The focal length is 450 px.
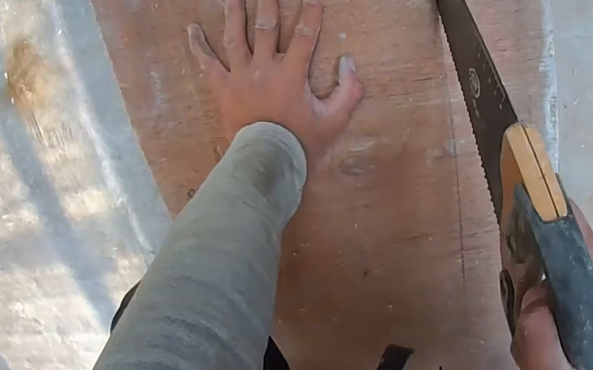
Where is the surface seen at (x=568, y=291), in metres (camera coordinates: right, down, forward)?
(0.128, 0.049, 0.177)

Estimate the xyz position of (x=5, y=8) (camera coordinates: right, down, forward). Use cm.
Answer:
(-32.1, -19.7, 38.2)

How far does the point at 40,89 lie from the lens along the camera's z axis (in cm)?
42.4

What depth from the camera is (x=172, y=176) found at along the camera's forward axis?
0.440 meters

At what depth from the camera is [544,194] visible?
0.655 ft

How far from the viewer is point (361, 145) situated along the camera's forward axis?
404 millimetres

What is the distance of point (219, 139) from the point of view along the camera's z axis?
1.378 ft

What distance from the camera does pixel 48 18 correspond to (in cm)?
38.3

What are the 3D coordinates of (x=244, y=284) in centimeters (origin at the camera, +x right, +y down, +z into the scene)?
(-3.0, 5.5, 24.5)

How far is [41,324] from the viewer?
62.2 centimetres

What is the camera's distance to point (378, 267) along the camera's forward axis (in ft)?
1.532

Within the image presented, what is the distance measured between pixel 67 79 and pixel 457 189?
0.416 m

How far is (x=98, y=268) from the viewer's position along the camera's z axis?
54.1 centimetres

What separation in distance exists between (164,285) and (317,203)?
0.241 metres
